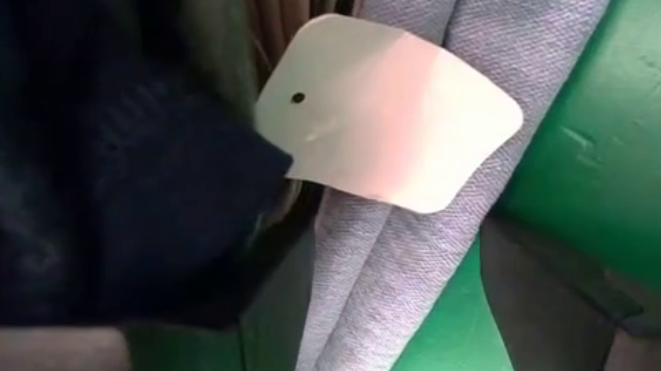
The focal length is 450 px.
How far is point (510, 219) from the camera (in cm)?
9.7
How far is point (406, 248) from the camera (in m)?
0.10
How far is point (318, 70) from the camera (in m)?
0.09
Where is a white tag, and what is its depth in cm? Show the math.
Position in the image: (388, 117)
Opposite edges: (268, 83), (500, 145)
Size in pixels = √((500 - 268)² + (145 - 83)²) = 240 px
True size ≈ 4.9 cm
Distance from the camera = focal length · true size / size in pixels = 450 · 4.9 / 240 = 9.2 cm
